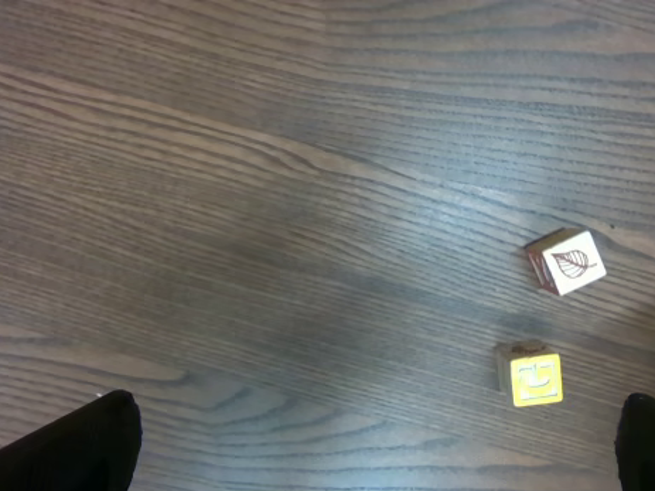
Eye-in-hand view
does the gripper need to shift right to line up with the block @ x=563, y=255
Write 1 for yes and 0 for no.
1
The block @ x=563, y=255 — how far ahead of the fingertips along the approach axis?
The block @ x=563, y=255: 169 mm.
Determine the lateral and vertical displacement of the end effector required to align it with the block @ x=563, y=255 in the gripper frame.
The gripper should go 111 mm right and 45 mm down.
